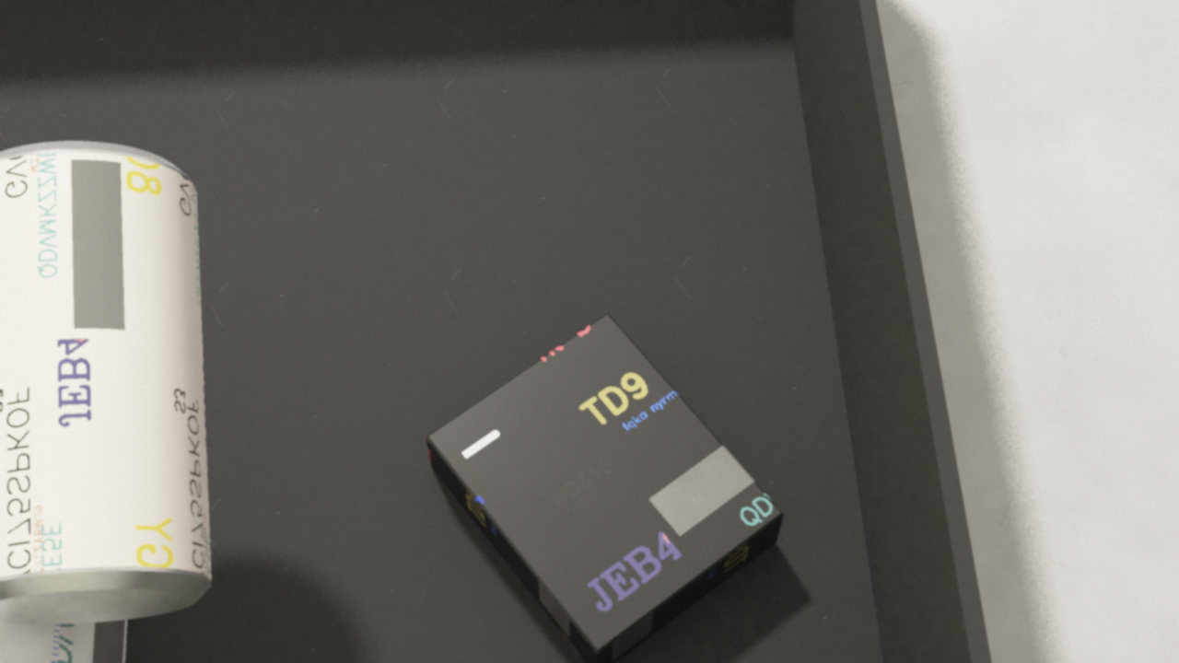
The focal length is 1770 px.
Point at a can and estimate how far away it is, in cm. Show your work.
Location: (99, 387)
Opposite edges: (105, 143), (105, 621)
Apparent size = 621 − 143 = 478 px
True size ≈ 13.0 cm
Distance from the camera = focal length × true size ÷ apparent size = 1770 × 13.0 ÷ 478 = 48.1 cm
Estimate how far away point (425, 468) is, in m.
0.60
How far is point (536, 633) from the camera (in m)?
0.57
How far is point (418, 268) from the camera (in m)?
0.64
